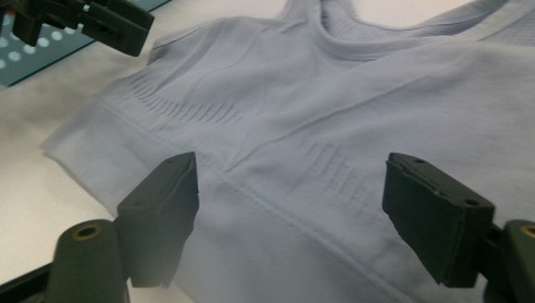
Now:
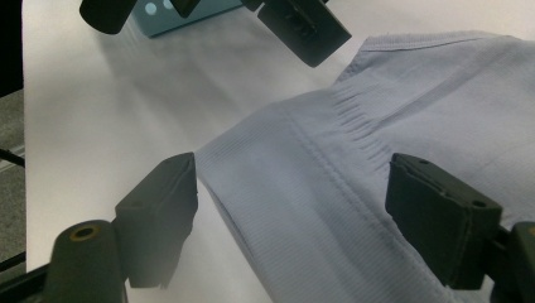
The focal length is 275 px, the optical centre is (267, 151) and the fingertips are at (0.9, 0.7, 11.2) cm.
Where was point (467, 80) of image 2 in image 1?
[208, 47]
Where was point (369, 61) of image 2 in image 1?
[157, 54]
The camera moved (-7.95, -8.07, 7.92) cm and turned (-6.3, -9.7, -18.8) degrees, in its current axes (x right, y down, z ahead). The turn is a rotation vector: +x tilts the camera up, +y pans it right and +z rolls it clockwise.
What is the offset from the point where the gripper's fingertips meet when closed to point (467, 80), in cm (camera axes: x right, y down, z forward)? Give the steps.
Match in image 1: (208, 47)
Lens distortion: small
Without the rotation = (208, 47) rotated by (6.3, 9.7, 18.8) degrees = (296, 6)
Shift in x = 296 - 467 = -171 px
Pixels from centre = 296 - 267 = 29 px
Depth = (focal length * move right - pixels from centre * move ahead) / shift = (275 * (-7.95) - 29 * 7.92) / (-171) = (-2186.25 - 229.68) / (-171) = -2415.93 / (-171) = 14.1 cm
Right of the camera ~ 10.4 cm
Down from the camera ~ -3.7 cm
From the fingertips = (right, down, depth) - fingertips = (10.4, -3.7, 14.1) - (0.9, 0.7, 11.2) = (9.5, -4.4, 2.9) cm
Between the fingers? no
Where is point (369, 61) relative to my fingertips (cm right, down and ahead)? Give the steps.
Match in image 1: (157, 54)
Lens distortion: small
Without the rotation = (157, 54) rotated by (6.3, 9.7, 18.8) degrees = (245, 0)
Shift in x = 245 - 369 = -124 px
Pixels from centre = 245 - 267 = -22 px
Depth = (focal length * move right - pixels from centre * move ahead) / shift = (275 * (-7.95) - (-22) * 7.92) / (-124) = (-2186.25 - (-174.24)) / (-124) = -2012.01 / (-124) = 16.2 cm
Right of the camera = (x - centre x) * depth / focal length = (369 - 267) * 16.2 / 275 = 6.0 cm
Down from the camera = (y - centre y) * depth / focal length = (61 - 151) * 16.2 / 275 = -5.3 cm
From the fingertips = (right, down, depth) - fingertips = (6.0, -5.3, 16.2) - (0.9, 0.7, 11.2) = (5.1, -6.0, 5.0) cm
Between the fingers? no
